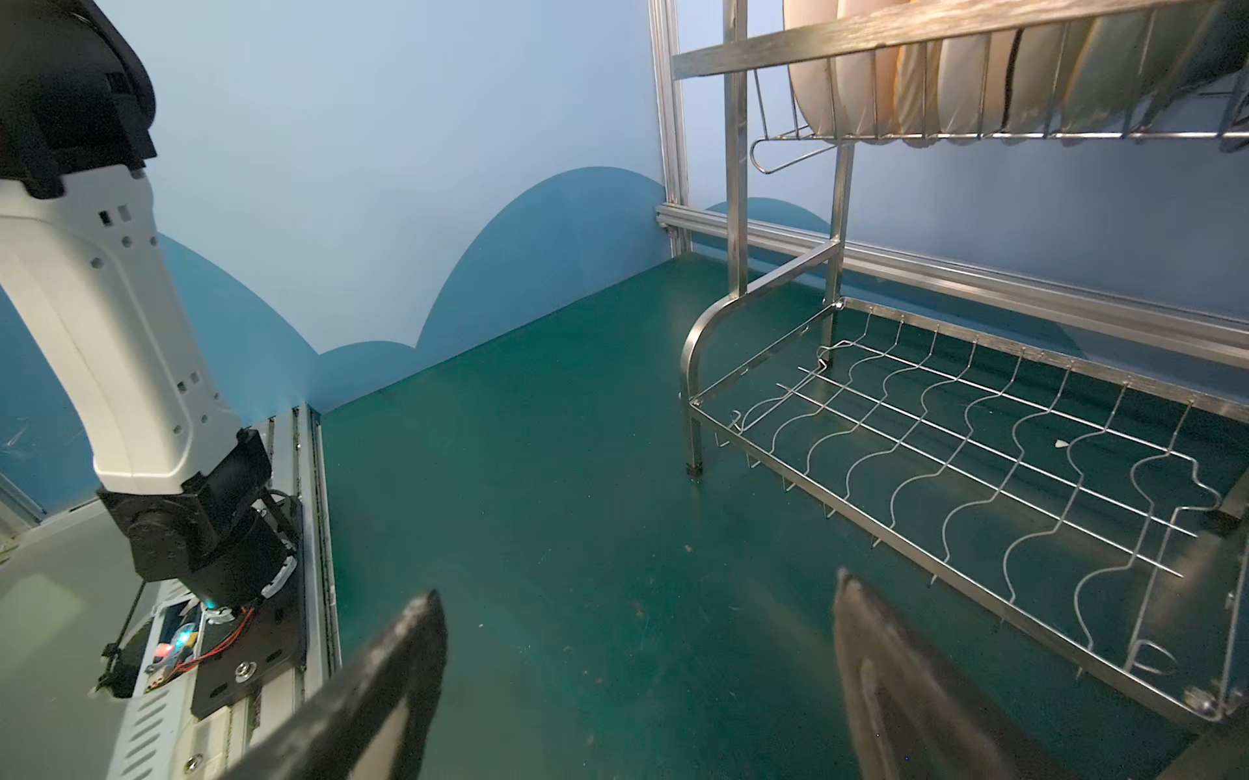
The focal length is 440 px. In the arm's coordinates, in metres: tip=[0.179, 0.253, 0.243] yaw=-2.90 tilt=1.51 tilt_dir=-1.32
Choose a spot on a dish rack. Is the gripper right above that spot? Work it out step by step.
Dish rack: at (1043, 472)
Going straight down, the gripper lands: below the picture
Offset right in the picture: about 0.331 m
Offset up in the picture: about 0.213 m
Picture right, in the arm's axes = (cos(yaw), sin(yaw)) = (cos(-2.90), sin(-2.90)) = (-0.971, -0.239)
Picture up, in the arm's axes = (-sin(yaw), cos(yaw)) = (0.239, -0.971)
Move = offset right * picture right + offset up * picture up = 0.331 * (-0.971, -0.239) + 0.213 * (0.239, -0.971) = (-0.270, -0.286) m
Target = tip + move = (0.179, 0.253) + (-0.270, -0.286) = (-0.091, -0.033) m
Distance to move = sqrt((-0.270)^2 + (-0.286)^2) = 0.393 m
Lined up (within 0.02 m)? 0.393 >= 0.02, so no
